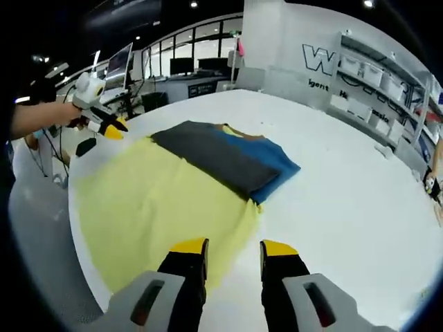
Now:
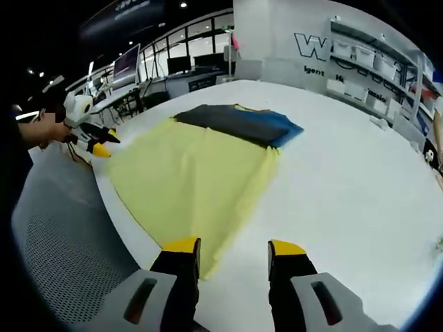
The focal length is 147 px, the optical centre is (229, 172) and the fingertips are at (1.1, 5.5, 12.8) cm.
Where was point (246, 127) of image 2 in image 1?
[227, 164]
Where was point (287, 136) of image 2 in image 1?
[276, 182]
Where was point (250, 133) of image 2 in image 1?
[230, 176]
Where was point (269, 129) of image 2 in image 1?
[255, 171]
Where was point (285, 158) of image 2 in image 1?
[269, 212]
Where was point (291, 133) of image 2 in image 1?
[282, 176]
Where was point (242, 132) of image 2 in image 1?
[221, 172]
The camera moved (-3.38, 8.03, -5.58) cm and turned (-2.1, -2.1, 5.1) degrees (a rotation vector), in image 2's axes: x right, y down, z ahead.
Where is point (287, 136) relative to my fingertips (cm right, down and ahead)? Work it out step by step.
In image 1: (276, 182)
Lens distortion: too large to triangulate
Depth by eye ~ 29.9 cm
Right of the camera ~ 12.8 cm
Down from the camera ~ -8.0 cm
From the fingertips = (right, down, depth) - fingertips = (12.8, -8.0, 29.9) - (1.1, 5.5, 12.8) = (11.7, -13.5, 17.1) cm
If I closed now, would that point be between the fingertips? no
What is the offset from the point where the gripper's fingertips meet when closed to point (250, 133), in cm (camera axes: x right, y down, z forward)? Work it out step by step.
In image 1: (230, 176)
Lens distortion: small
Corrected for the turn = (230, 176) rotated by (2.1, 2.1, -5.1) degrees = (235, 170)
Disparity in y = 170 - 133 = 37 px
Pixels from centre = 170 - 172 = -2 px
Depth = (focal length * move down - pixels from centre * move ahead) / disparity = (147 * 8.03 - (-2) * (-5.58)) / 37 = (1180.41 - 11.16) / 37 = 1169.25 / 37 = 31.6 cm
Right of the camera ~ 4.6 cm
Down from the camera ~ -8.7 cm
From the fingertips = (right, down, depth) - fingertips = (4.6, -8.7, 31.6) - (1.1, 5.5, 12.8) = (3.5, -14.2, 18.8) cm
If I closed now, would that point be between the fingertips? no
